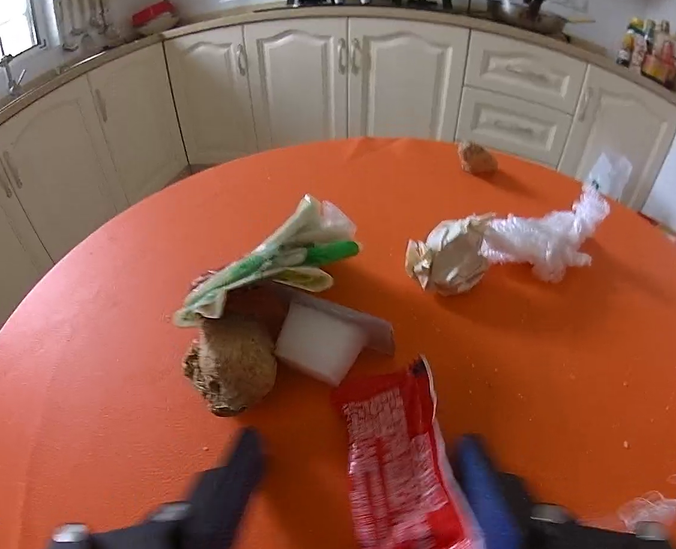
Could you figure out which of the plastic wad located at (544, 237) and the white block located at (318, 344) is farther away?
the plastic wad

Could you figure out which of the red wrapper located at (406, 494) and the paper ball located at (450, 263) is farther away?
the paper ball

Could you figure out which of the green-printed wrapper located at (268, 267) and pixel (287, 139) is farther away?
pixel (287, 139)

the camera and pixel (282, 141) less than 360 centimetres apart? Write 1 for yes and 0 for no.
1

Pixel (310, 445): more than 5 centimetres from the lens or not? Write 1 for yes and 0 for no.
1

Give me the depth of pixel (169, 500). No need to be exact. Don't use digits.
eleven centimetres

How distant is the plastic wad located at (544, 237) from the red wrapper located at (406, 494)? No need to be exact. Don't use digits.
fourteen centimetres

